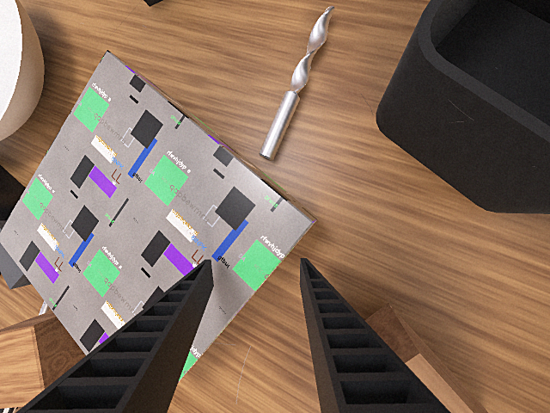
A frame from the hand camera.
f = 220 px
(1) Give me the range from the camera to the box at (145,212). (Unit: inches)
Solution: 5.3
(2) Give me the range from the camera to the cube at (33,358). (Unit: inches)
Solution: 6.1
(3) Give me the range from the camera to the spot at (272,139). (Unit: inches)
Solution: 6.3
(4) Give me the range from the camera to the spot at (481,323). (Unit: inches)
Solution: 5.5
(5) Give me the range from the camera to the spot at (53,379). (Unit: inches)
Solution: 6.3
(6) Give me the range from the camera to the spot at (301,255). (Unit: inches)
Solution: 6.5
